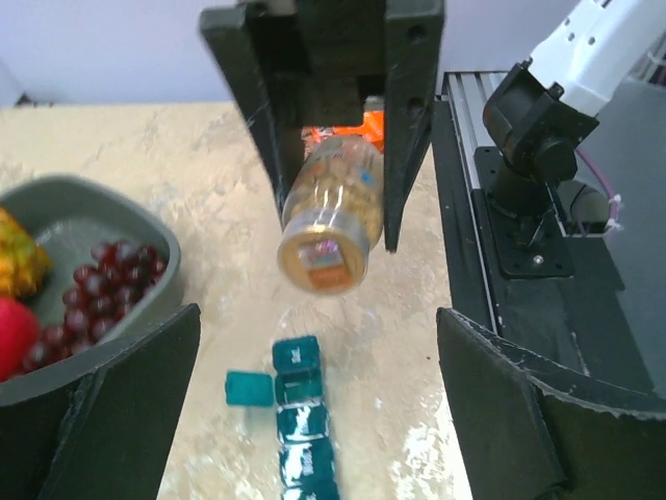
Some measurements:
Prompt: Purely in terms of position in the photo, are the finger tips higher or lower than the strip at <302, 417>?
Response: Higher.

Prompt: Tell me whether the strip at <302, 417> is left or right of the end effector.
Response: Left!

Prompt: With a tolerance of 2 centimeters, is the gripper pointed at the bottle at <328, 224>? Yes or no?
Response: Yes.

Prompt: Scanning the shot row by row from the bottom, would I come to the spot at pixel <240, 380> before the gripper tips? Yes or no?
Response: Yes.

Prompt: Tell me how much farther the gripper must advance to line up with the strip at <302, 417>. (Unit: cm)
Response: 3.3 centimeters forward.

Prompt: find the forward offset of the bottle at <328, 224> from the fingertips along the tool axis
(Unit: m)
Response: Roughly 0.041 meters.

